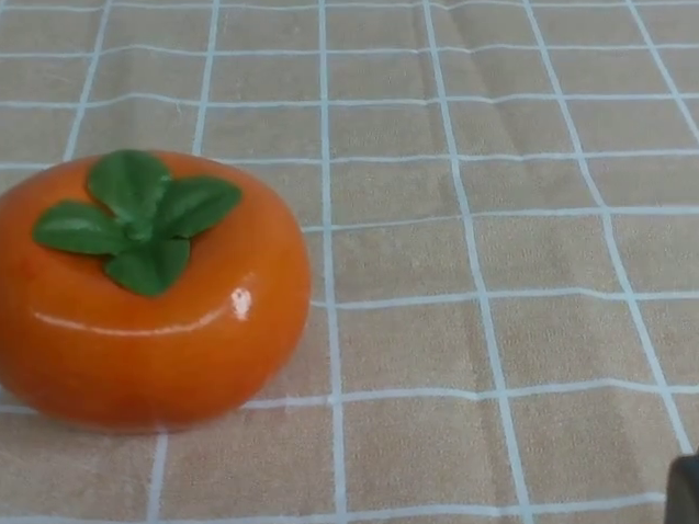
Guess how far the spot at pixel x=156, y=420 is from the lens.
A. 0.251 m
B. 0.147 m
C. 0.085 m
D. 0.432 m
A
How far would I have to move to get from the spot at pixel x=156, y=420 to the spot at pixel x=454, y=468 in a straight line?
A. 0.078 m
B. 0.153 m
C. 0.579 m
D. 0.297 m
A
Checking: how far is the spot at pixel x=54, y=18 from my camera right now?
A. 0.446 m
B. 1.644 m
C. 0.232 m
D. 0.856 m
A
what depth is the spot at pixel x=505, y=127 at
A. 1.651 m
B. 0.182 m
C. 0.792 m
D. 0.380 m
D
